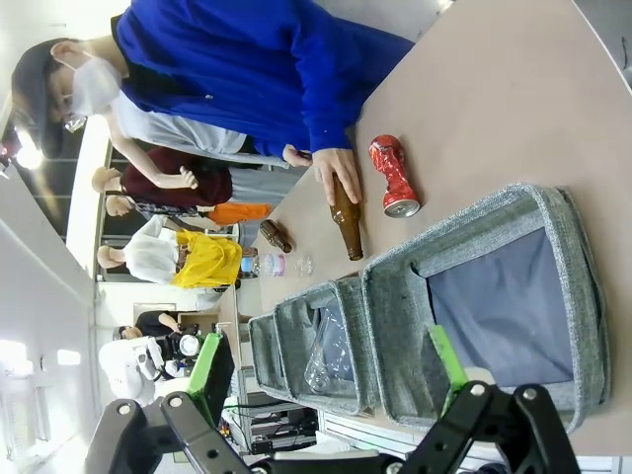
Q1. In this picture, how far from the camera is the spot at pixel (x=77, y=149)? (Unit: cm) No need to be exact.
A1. 486cm

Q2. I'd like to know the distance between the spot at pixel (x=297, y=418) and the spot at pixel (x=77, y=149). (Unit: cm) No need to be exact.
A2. 535cm

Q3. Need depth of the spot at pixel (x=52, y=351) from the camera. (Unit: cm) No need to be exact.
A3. 280cm

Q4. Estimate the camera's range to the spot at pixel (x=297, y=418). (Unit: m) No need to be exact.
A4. 2.40m

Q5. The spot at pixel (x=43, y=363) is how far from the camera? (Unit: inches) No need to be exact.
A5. 99in

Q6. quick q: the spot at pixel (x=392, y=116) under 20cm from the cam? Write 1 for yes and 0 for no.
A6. 0

